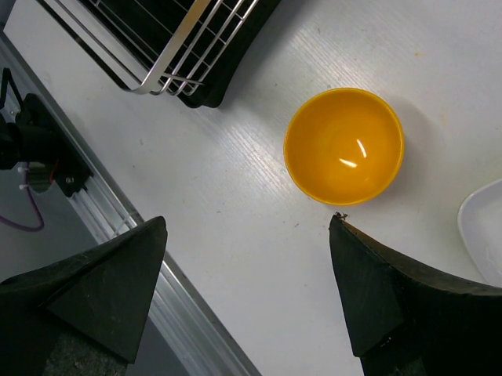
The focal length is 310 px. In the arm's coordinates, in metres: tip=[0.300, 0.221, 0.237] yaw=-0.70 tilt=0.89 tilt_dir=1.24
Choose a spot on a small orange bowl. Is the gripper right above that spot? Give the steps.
Small orange bowl: pixel (343, 142)
Spot straight below the gripper: (324, 195)
Gap right in the picture ≈ 0.014 m
Gap up in the picture ≈ 0.053 m
Picture right, in the arm's axes = (cos(yaw), sin(yaw)) = (cos(-0.70), sin(-0.70)) = (0.765, -0.644)
Picture up, in the arm's axes = (-sin(yaw), cos(yaw)) = (0.644, 0.765)
Move = gap right × picture right + gap up × picture up = 0.014 × (0.765, -0.644) + 0.053 × (0.644, 0.765) = (0.045, 0.032) m
New position = tip + move = (0.300, 0.221) + (0.045, 0.032) = (0.345, 0.253) m
Distance to move = √(0.045² + 0.032²) = 0.055 m
Lined up (within 0.02 m)? 0.055 ≥ 0.02, so no
